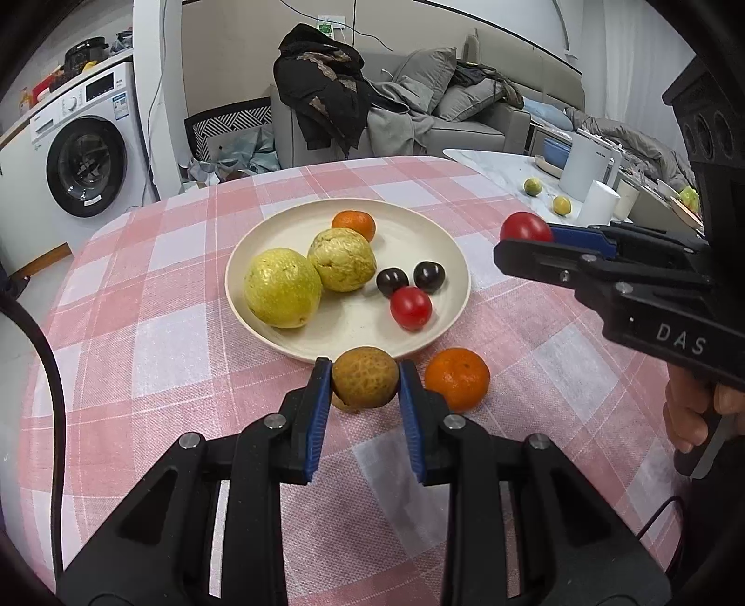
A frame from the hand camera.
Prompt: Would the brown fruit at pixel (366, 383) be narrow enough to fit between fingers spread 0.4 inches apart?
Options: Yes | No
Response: No

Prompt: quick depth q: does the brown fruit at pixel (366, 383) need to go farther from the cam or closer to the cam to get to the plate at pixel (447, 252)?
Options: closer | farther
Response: farther

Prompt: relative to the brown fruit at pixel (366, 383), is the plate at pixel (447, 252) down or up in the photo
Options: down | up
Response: up

